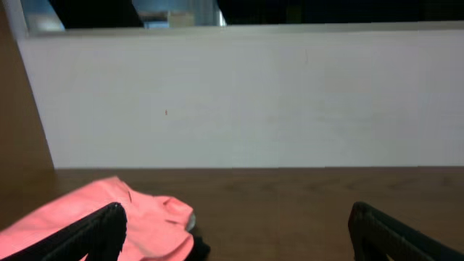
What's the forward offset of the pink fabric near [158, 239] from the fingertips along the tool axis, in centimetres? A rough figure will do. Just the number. 13
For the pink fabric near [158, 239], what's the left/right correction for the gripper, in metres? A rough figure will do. left 0.09
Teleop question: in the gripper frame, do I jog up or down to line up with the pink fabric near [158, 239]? down
